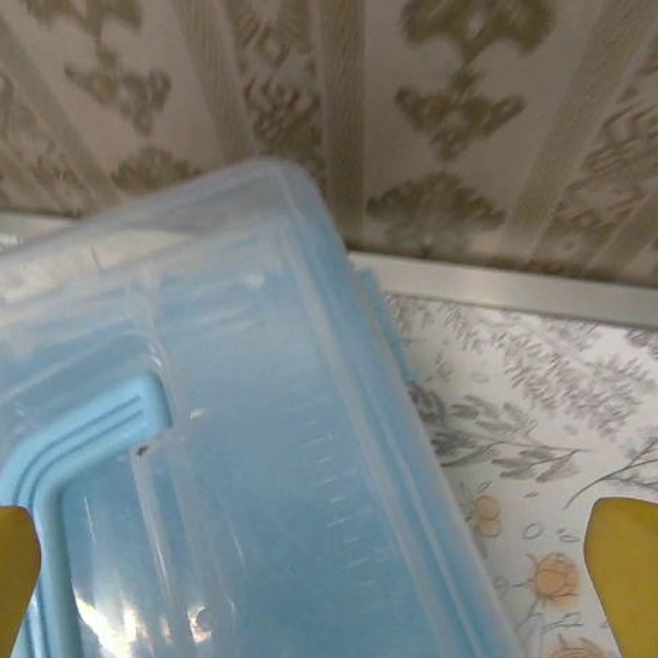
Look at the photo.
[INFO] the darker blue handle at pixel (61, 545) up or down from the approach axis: Down
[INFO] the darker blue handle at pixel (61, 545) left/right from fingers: Left by 6.6 cm
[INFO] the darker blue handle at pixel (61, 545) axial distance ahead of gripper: 3.8 cm
